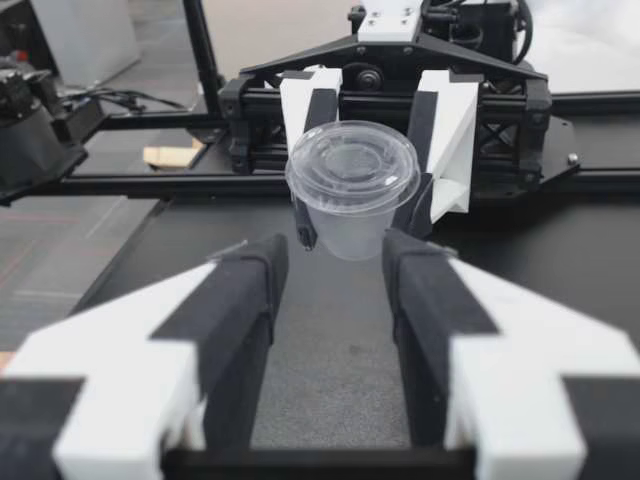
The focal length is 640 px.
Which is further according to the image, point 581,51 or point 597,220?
point 581,51

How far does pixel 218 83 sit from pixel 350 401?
0.522 m

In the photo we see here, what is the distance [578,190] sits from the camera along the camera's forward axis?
24.21 inches

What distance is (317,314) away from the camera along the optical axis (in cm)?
49.9

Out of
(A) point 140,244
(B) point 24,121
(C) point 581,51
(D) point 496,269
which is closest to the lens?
(D) point 496,269

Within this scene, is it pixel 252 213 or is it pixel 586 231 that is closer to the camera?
pixel 586 231

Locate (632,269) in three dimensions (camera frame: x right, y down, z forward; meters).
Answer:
(0.250, 0.016, 0.504)

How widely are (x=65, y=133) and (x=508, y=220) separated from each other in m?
0.545

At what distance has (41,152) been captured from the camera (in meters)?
0.733

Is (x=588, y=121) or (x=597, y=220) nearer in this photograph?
(x=597, y=220)

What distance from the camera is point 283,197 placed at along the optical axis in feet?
2.198

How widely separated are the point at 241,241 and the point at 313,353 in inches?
7.07

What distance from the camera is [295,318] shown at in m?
0.499

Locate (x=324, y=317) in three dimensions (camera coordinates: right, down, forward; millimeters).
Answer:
(6, 53, 494)

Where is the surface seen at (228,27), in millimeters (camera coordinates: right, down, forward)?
(-118, -296, 849)

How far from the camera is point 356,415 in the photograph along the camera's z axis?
1.340ft

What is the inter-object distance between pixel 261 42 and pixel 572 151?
1.446ft

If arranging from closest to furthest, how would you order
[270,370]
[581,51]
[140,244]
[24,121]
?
[270,370] < [140,244] < [24,121] < [581,51]

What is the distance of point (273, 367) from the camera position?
45.5cm

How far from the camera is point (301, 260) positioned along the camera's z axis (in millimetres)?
566

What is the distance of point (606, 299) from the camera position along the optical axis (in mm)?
478

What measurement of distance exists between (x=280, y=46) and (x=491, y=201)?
423 millimetres

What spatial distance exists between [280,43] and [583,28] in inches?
15.35
